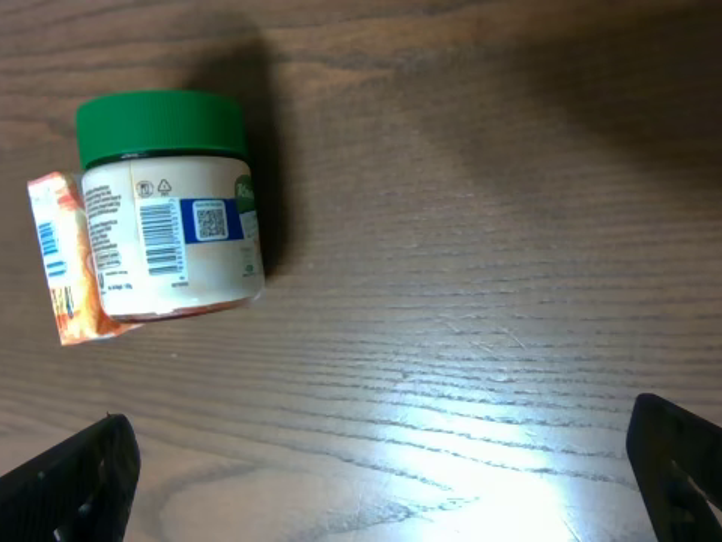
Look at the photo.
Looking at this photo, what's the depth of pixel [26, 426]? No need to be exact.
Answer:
32 cm
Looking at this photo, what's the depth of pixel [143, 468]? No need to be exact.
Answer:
28 cm
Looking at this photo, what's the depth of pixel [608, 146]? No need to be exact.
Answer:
18 cm
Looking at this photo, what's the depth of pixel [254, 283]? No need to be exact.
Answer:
20 cm
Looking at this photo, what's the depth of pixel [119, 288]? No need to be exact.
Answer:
18 cm
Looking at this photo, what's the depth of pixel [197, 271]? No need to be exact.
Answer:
18 cm
